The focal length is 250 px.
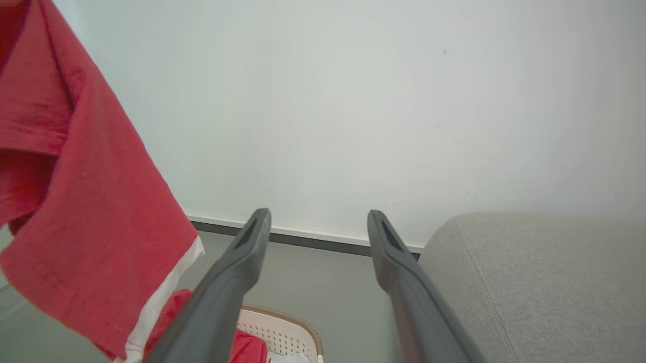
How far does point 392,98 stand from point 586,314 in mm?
524

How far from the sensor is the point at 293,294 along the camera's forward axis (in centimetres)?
69.6

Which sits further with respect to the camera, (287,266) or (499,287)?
(287,266)

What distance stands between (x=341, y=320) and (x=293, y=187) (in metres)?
0.403

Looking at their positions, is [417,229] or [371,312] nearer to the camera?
[371,312]

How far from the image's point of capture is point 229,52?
627 millimetres

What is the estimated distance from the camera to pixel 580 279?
0.873ft

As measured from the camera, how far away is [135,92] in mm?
738

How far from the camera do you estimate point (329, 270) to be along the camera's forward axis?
30.69 inches

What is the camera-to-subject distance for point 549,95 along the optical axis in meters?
0.520

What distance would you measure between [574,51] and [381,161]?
17.94 inches

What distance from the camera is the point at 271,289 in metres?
0.712

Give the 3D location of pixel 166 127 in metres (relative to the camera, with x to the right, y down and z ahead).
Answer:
(-0.496, -0.230, 0.772)

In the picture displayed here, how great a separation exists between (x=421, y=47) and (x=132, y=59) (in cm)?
78.3

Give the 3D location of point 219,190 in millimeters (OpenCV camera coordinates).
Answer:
(-353, -35, 845)

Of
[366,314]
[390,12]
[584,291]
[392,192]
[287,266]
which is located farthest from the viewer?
[287,266]

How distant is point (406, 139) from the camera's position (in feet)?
2.081

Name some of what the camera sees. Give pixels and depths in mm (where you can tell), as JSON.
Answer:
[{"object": "white perforated basket", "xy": [290, 325], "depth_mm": 465}, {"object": "hanging clothing", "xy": [75, 201]}, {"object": "grey seat", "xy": [545, 282], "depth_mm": 275}]
